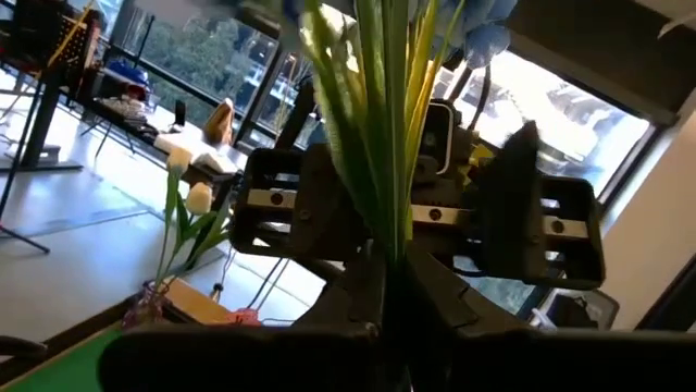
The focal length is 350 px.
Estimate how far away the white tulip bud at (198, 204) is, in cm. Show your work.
Physical span ≈ 4.3 cm
Endpoints: (195, 215), (205, 185)
Span in the image = √((205 - 195)² + (215 - 185)²) = 32 px
Depth = focal length × physical span / span in the image = 350 × 4.3 / 32 = 47.0 cm
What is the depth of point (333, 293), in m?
0.072
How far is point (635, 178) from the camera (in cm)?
294.3
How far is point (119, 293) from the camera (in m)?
1.755
